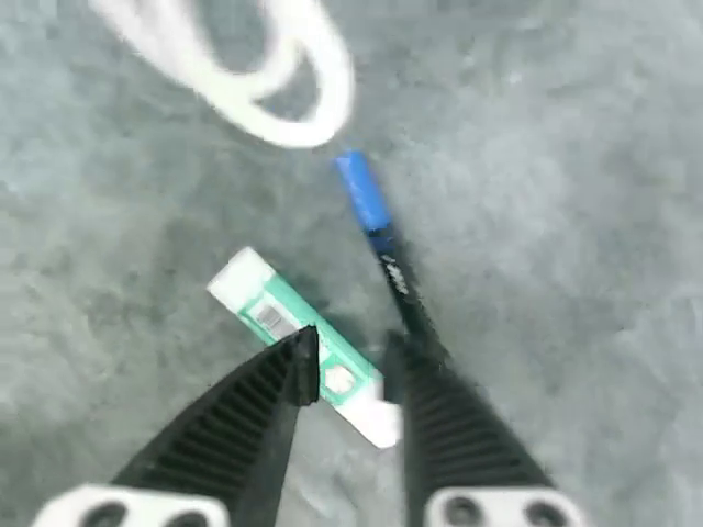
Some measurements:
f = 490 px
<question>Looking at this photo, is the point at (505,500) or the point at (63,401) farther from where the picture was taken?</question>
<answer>point at (63,401)</answer>
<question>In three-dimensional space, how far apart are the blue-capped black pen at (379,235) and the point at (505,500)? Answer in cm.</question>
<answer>10.4</answer>
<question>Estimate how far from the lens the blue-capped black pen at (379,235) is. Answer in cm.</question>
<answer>16.9</answer>
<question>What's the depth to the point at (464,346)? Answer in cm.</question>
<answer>18.7</answer>
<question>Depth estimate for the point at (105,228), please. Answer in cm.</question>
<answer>17.2</answer>
